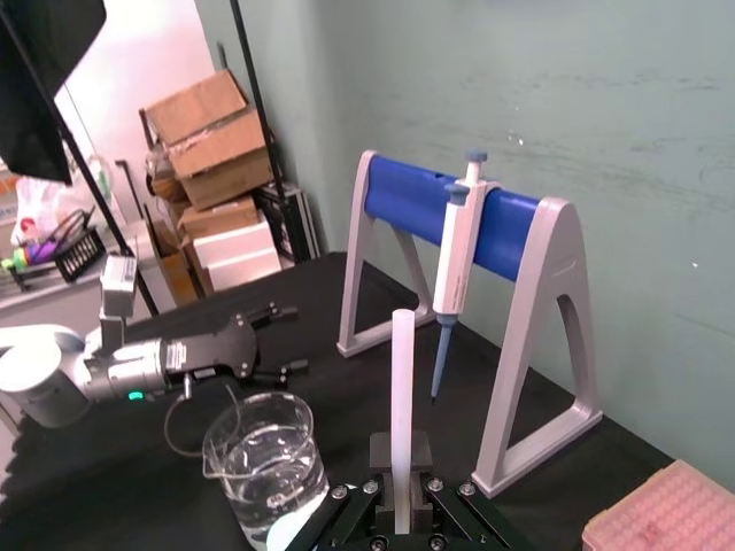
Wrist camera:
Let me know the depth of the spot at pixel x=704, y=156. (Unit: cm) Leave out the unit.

56.1

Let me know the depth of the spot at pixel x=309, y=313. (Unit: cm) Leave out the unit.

75.8

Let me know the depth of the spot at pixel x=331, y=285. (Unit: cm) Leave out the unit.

83.8

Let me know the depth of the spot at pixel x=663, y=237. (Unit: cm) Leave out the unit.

64.3

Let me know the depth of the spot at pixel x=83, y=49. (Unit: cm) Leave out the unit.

106.7

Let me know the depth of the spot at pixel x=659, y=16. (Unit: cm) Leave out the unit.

55.1

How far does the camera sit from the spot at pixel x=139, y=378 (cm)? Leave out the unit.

46.0

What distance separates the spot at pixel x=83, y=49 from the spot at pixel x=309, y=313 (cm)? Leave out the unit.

89.8

